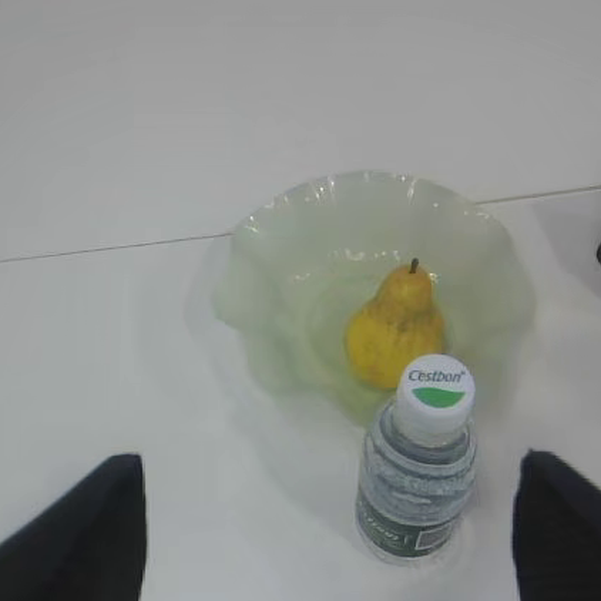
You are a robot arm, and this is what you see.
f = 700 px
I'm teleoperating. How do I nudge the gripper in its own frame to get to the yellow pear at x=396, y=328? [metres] In the end effector's frame, the offset from the fingertips to the yellow pear at x=396, y=328 is 0.046 metres right, 0.093 metres down and 0.313 metres forward.
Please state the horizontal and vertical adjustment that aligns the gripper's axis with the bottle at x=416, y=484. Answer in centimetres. The alignment correction needed for the bottle at x=416, y=484 in the gripper's own frame is 4.3 centimetres right and 11.7 centimetres down.
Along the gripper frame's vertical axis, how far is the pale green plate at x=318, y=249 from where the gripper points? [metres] In the end effector's frame, the vertical correction needed to align with the pale green plate at x=318, y=249 is 0.074 metres down.
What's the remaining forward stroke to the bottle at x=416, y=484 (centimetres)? 17.7 centimetres more.
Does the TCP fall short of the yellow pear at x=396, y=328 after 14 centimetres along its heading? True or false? True
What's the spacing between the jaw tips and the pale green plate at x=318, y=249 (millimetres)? Approximately 437 millimetres.
